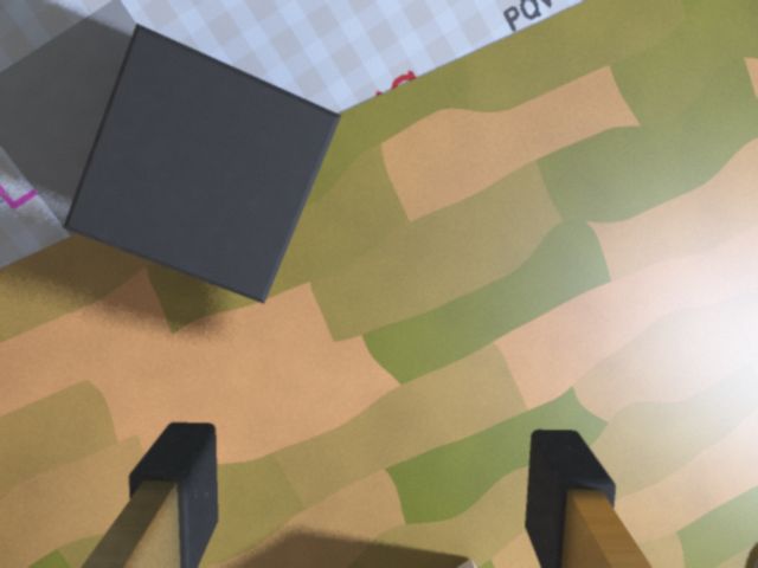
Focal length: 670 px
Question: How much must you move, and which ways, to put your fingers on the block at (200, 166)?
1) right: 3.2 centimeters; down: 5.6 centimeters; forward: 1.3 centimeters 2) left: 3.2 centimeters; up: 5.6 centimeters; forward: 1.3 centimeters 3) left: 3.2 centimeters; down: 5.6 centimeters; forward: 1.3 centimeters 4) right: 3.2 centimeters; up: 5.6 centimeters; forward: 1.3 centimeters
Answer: 2) left: 3.2 centimeters; up: 5.6 centimeters; forward: 1.3 centimeters

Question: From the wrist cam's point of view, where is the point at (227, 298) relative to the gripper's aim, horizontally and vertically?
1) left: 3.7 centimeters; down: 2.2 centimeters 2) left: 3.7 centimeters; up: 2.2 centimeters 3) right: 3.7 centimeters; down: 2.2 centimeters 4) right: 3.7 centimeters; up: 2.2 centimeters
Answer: 2) left: 3.7 centimeters; up: 2.2 centimeters

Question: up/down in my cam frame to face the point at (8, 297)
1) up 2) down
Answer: 1) up

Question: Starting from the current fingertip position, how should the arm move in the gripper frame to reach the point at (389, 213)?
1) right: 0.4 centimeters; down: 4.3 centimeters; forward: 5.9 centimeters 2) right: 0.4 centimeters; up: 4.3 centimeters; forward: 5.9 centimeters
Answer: 2) right: 0.4 centimeters; up: 4.3 centimeters; forward: 5.9 centimeters

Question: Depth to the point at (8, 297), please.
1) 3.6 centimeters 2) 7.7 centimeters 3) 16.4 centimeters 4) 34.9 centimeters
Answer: 3) 16.4 centimeters

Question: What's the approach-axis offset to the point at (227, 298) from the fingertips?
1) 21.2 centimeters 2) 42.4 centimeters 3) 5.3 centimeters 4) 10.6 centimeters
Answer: 3) 5.3 centimeters

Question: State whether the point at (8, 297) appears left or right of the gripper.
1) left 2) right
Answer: 1) left

